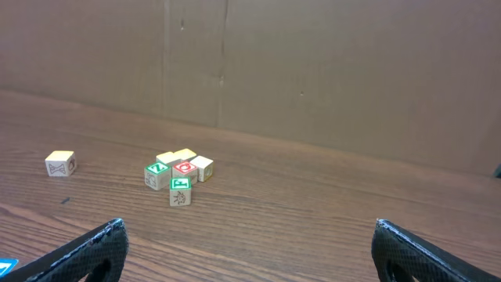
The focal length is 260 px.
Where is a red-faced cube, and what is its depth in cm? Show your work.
Position in the image: (185, 169)
Edge pixels: (173, 167), (197, 175)
Apparent size = sqrt((197 - 173)^2 + (175 - 167)^2) = 25 px
Actual size ≈ 4.2 cm
Distance = focal length * actual size / apparent size = 260 * 4.2 / 25 = 43.7 cm
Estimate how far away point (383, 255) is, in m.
0.087
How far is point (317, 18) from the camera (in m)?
0.523
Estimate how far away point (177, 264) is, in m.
0.289
